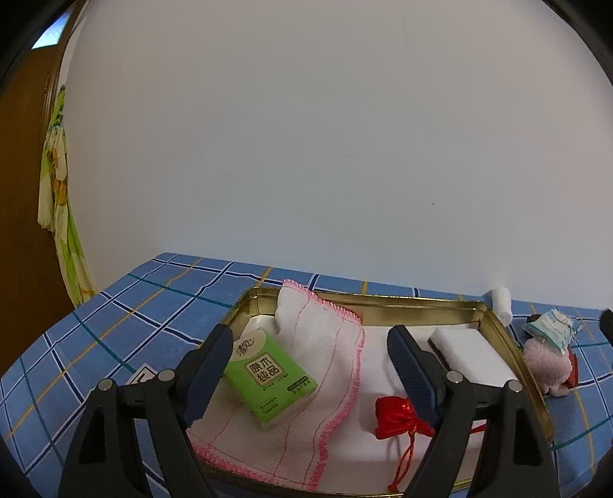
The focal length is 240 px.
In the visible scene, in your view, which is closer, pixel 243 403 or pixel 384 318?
pixel 243 403

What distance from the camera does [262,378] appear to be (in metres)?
0.146

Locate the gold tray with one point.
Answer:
[510,341]

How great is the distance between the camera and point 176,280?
371 millimetres

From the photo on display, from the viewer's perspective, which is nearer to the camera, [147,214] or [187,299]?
[187,299]

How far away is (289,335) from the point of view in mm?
213

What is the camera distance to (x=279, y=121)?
306 millimetres

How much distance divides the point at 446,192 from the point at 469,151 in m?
0.072

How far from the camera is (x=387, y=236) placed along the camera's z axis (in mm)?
329

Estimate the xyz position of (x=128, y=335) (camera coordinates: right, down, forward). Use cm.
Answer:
(-24.3, 9.8, 23.8)

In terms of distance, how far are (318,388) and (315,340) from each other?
5.4 cm

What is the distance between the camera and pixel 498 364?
12.0 centimetres

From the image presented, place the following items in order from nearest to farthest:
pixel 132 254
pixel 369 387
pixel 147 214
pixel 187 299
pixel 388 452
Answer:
pixel 388 452 → pixel 369 387 → pixel 187 299 → pixel 147 214 → pixel 132 254

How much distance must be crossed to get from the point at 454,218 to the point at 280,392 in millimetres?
309

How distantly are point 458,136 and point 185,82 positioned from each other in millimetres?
478

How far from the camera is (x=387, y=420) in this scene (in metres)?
0.133

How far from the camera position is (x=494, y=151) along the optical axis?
224 mm

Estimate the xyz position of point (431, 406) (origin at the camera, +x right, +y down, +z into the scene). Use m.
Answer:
(0.041, 0.048, 0.061)
